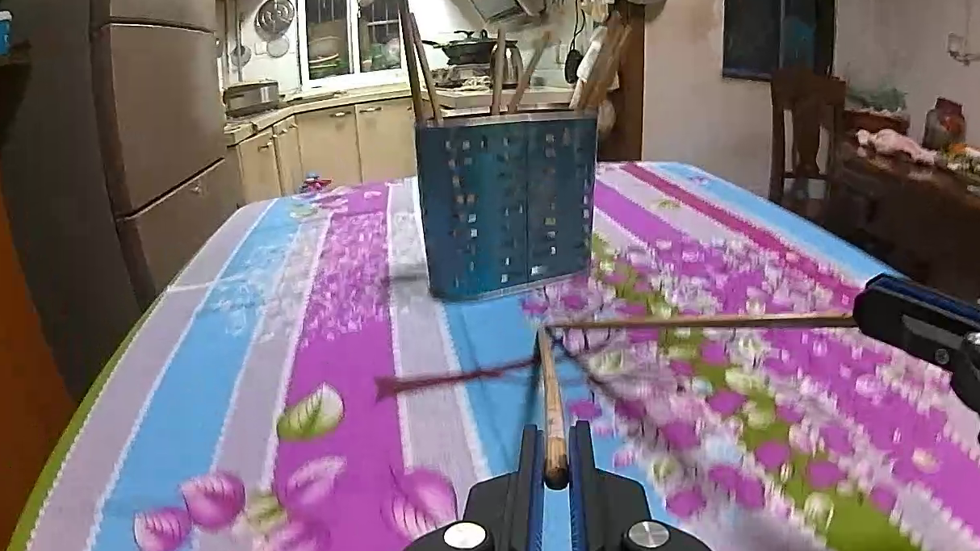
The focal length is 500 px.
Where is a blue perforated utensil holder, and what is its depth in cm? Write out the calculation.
Position in the image: (507, 210)
Edges: (421, 212), (592, 201)
Span in the image = √((592 - 421)² + (212 - 201)²) = 171 px
Physical span ≈ 14.0 cm
Distance from the camera = focal length × physical span / span in the image = 500 × 14.0 / 171 = 40.9 cm
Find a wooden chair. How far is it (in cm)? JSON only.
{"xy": [806, 138], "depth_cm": 186.7}
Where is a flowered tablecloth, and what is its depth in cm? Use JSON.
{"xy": [249, 372], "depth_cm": 30.4}
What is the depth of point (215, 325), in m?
0.36
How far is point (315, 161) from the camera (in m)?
2.80
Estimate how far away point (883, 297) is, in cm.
14.4
